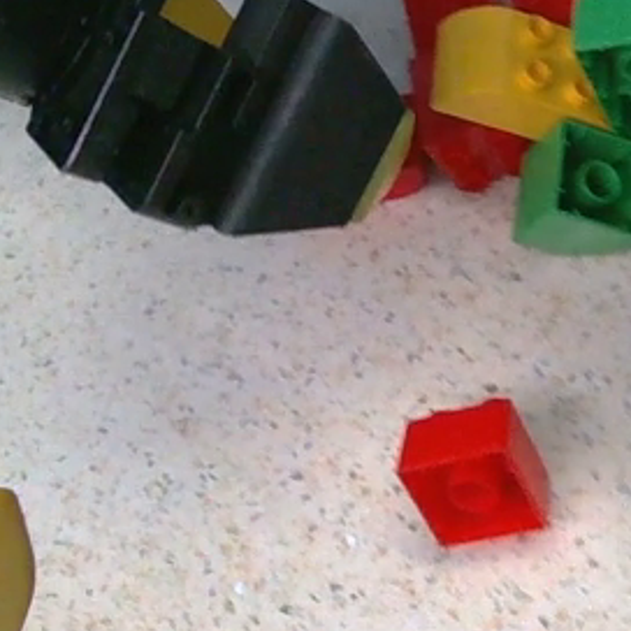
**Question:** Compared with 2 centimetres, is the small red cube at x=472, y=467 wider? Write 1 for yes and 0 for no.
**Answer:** 1

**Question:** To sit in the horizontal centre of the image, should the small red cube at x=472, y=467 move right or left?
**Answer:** left

